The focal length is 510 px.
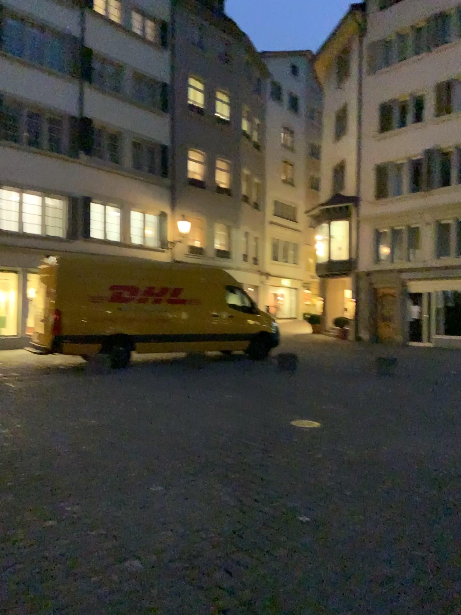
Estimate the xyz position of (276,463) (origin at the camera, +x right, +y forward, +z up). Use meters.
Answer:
(0.39, 4.30, -1.37)

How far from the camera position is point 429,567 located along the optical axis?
102 inches

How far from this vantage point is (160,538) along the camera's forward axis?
2.91 m

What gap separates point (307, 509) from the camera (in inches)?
131

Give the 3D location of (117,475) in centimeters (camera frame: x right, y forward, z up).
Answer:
(-87, 396, -136)

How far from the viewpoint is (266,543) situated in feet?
9.39

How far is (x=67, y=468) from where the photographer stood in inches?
162

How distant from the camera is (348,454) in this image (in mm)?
4543

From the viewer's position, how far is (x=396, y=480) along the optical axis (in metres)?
3.86

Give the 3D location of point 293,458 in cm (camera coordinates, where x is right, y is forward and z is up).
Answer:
(55, 443, -137)

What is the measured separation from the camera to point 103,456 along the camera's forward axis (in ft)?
14.5

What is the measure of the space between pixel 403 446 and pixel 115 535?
2907 mm

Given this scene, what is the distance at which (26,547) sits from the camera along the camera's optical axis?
2.79 m

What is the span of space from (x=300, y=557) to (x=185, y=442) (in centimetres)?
235
